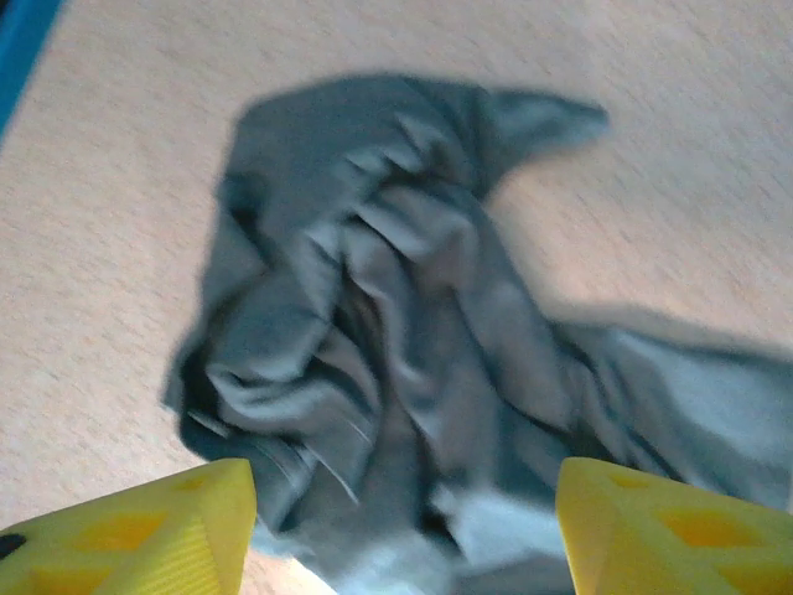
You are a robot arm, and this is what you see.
left or right the grey cloth at pixel (x=373, y=353): left
the grey cloth at pixel (x=373, y=353) distance to camera (centimetres): 26.7
